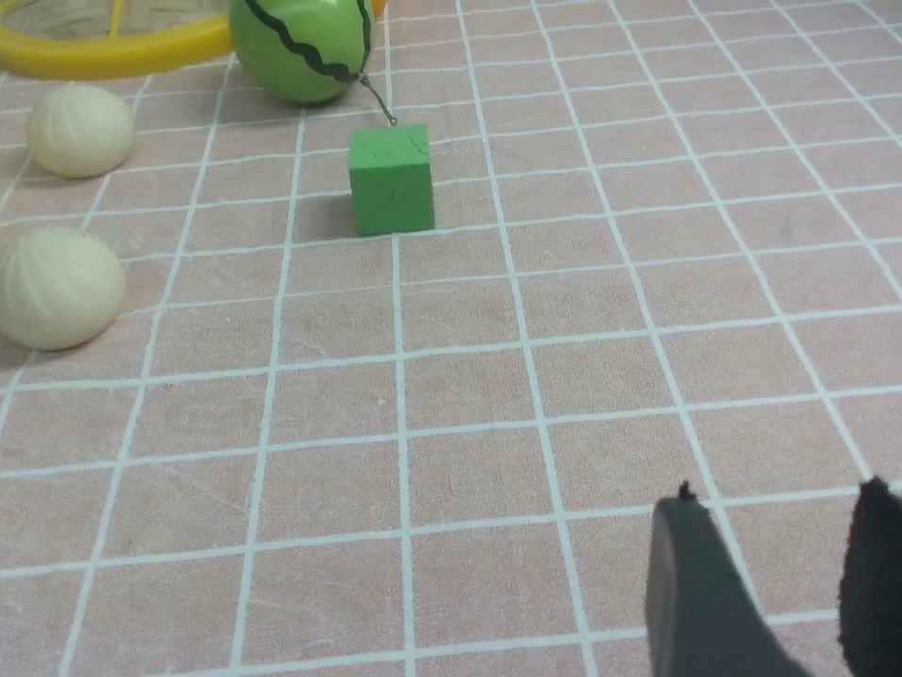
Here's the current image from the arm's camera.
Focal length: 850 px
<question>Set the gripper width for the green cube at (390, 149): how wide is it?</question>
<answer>About 3.4 centimetres.</answer>
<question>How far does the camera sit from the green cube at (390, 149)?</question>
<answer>About 36.9 centimetres.</answer>
